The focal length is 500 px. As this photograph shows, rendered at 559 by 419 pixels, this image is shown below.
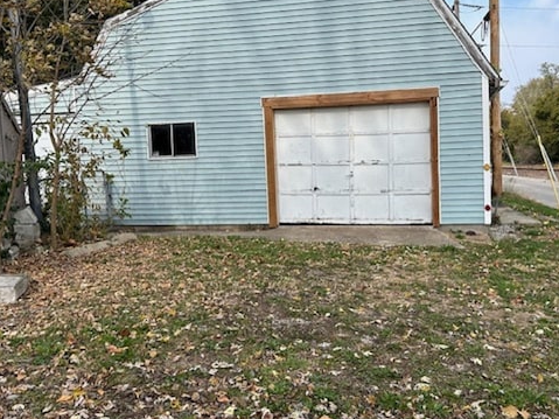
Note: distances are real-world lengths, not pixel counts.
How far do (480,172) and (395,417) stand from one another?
6.47m

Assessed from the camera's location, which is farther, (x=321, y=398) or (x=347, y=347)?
(x=347, y=347)

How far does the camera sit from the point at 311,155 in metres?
9.24

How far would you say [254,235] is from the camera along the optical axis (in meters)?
8.88

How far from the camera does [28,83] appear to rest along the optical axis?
6194 mm

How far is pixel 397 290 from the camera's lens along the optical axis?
520 centimetres

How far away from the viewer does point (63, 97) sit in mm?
9829

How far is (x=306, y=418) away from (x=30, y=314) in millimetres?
2960

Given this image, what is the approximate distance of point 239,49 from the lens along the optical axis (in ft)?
30.0

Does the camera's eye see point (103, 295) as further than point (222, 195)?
No

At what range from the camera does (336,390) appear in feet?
10.1

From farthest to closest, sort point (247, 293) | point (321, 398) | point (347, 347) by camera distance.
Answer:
point (247, 293) > point (347, 347) > point (321, 398)

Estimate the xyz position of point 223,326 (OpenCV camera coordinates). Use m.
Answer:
(-0.45, 0.95, 4.14)

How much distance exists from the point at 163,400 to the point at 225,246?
475cm

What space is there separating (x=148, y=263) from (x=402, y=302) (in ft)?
11.2

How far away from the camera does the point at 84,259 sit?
6.88 m

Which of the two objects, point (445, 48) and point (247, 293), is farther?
point (445, 48)

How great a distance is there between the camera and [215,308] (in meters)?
4.55

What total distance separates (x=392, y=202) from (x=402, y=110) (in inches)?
64.6

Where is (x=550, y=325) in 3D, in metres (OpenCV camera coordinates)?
(2.25, 0.96, 4.16)

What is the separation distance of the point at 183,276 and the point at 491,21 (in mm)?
11195

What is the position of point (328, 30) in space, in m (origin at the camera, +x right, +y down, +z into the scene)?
(0.87, -3.16, 8.73)

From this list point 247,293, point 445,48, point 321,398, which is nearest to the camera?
point 321,398
